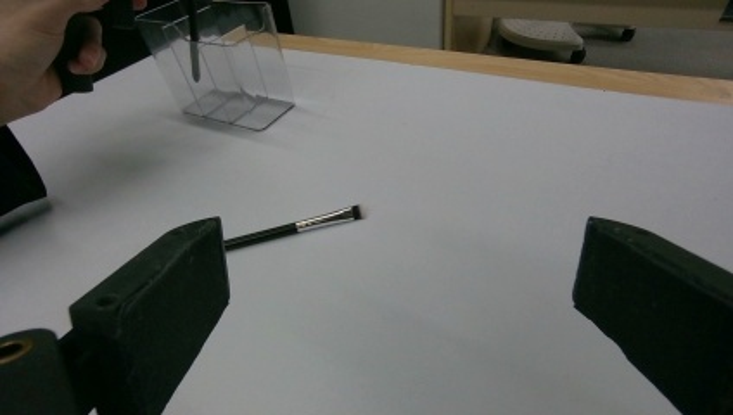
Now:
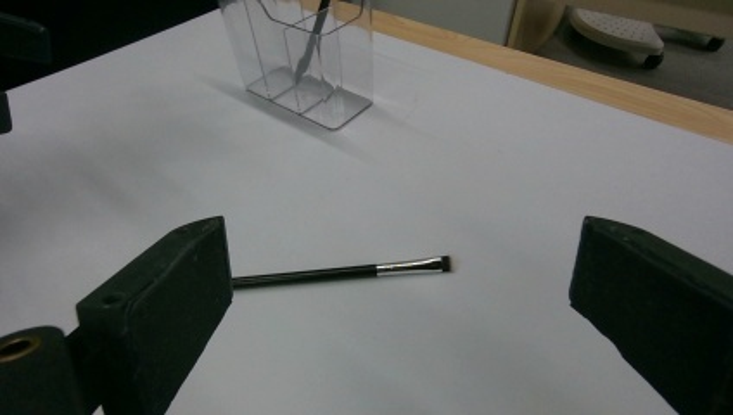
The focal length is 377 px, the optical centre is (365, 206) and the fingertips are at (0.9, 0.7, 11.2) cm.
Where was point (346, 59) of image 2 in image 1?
[266, 75]
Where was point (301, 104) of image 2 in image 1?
[231, 115]
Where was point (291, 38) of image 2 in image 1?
[213, 65]
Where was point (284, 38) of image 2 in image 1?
[206, 66]
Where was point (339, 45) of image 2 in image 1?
[258, 64]
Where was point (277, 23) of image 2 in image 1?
[197, 49]
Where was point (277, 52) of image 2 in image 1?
[206, 79]
